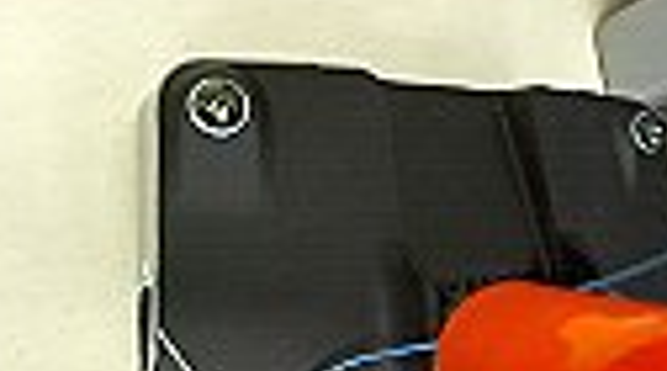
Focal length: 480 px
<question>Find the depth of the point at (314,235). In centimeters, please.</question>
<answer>It's roughly 44.4 centimeters from the lens.</answer>
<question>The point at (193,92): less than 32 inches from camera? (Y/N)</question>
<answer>Y.</answer>
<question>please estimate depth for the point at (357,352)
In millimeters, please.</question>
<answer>The camera is 417 millimeters from the point at (357,352).</answer>
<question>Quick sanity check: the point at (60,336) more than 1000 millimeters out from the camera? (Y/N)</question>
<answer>N.</answer>
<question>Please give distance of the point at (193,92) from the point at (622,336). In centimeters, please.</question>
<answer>Around 40.7 centimeters, point to point.</answer>
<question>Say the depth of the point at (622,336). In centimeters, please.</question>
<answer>11.7 centimeters.</answer>
